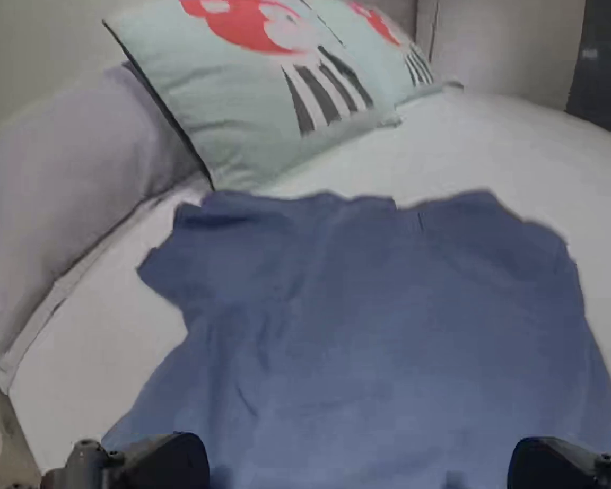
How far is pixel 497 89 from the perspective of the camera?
200.6cm

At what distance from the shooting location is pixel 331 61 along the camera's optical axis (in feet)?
1.399

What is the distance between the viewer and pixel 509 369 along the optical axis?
0.464ft

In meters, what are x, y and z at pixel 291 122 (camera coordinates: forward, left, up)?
(0.365, 0.021, 0.153)

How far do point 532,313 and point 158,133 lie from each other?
0.454 m

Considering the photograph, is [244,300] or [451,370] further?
[244,300]

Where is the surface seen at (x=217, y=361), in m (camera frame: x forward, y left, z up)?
(0.174, 0.057, -0.070)

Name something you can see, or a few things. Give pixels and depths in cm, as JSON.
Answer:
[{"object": "fox cushion", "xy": [259, 72], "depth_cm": 35.8}]

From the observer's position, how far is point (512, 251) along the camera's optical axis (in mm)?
201

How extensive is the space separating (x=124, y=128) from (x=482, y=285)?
0.439 meters

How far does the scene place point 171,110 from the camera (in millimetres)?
332

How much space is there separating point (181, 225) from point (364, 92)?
34.4cm

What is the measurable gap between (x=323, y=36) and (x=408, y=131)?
0.230m

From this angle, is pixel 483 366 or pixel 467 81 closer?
pixel 483 366

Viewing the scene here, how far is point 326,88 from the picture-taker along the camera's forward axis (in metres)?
0.401

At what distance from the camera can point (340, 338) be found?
0.584 ft

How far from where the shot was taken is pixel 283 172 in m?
0.374

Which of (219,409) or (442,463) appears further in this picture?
(219,409)
